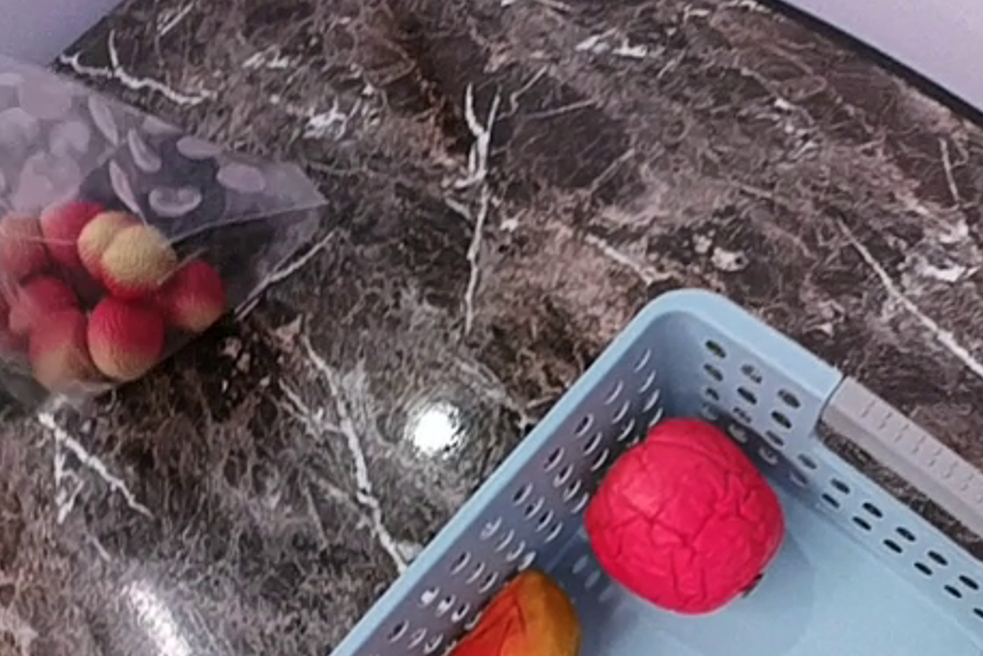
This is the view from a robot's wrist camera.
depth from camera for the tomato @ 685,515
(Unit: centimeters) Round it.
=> The tomato @ 685,515 is at a depth of 23 cm.
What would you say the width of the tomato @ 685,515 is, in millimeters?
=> Edge to edge, the tomato @ 685,515 spans 62 mm.
